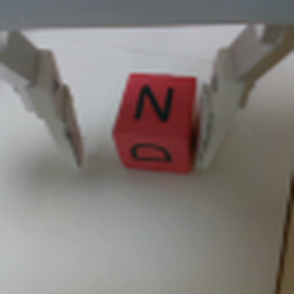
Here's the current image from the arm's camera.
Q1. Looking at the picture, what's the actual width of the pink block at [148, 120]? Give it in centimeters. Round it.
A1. 3

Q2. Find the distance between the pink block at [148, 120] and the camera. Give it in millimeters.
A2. 160

